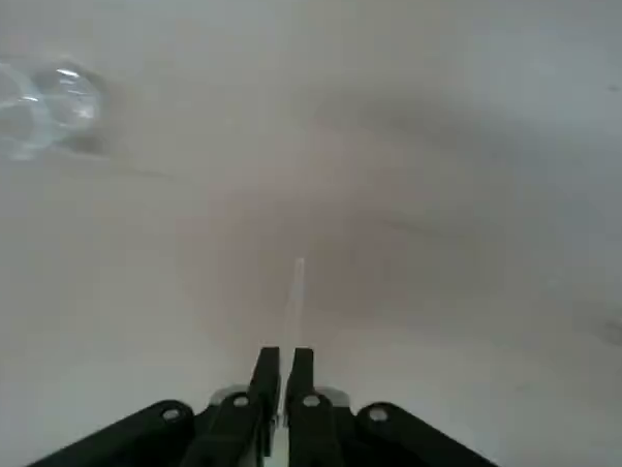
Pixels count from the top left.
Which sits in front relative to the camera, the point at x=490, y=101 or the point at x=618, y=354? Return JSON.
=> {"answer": "point at x=490, y=101"}
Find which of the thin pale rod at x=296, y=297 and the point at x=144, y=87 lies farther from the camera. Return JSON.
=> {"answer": "thin pale rod at x=296, y=297"}
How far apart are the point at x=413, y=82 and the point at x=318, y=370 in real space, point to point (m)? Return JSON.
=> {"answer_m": 0.378}
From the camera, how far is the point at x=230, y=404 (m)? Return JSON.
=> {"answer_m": 0.106}
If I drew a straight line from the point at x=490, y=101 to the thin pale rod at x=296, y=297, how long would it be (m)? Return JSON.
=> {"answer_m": 0.303}
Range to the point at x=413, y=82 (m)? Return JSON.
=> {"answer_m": 0.392}
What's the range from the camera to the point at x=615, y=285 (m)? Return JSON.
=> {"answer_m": 0.489}
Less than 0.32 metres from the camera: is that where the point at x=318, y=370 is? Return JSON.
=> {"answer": false}
